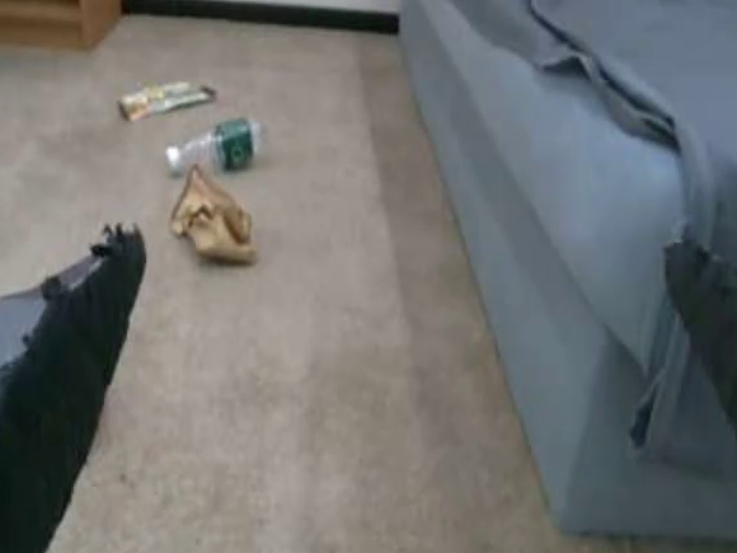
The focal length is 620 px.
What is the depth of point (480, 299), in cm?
86.9
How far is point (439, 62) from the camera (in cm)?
114.8
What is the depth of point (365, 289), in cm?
87.9
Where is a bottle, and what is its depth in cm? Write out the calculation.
Location: (231, 143)
Edge pixels: (167, 154), (262, 141)
Apparent span = sqrt((262 - 167)^2 + (154 - 141)^2) = 96 px
Actual span ≈ 16.6 cm
Distance from the camera = focal length * actual span / apparent span = 620 * 16.6 / 96 = 107.2 cm
